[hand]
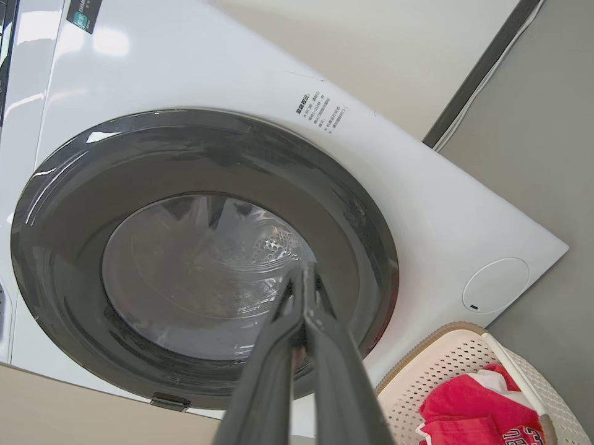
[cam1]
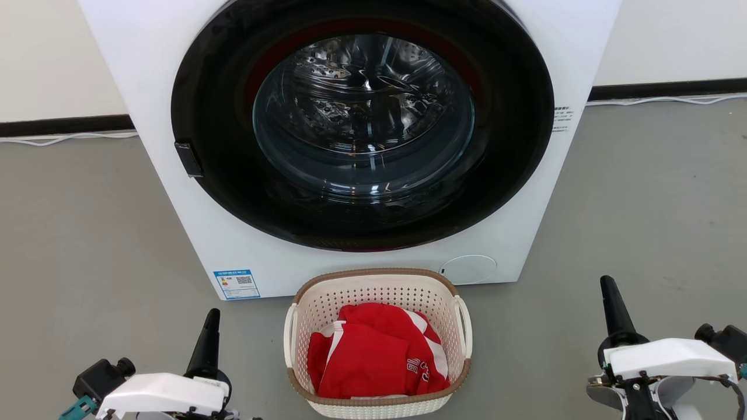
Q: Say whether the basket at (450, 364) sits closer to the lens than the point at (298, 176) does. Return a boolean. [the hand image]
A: False
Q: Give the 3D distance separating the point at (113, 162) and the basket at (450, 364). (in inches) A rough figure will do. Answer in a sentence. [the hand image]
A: The 3D distance between the point at (113, 162) and the basket at (450, 364) comes to 21in.
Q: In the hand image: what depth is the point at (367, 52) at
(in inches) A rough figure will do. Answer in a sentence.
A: From where the picture was taken, the point at (367, 52) is about 33in away.
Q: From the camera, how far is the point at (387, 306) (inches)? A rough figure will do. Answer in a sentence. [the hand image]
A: The picture puts the point at (387, 306) at a depth of 16in.
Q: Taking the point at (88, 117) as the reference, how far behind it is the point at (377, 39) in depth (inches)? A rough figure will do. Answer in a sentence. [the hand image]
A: The extra depth of the point at (377, 39) over the point at (88, 117) is 20in.
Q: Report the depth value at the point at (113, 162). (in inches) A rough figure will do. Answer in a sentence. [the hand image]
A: Relative to the camera, the point at (113, 162) sits at a depth of 12in.
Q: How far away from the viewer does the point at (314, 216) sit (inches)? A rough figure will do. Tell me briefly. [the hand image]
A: Measured from the camera, the point at (314, 216) is 14in away.
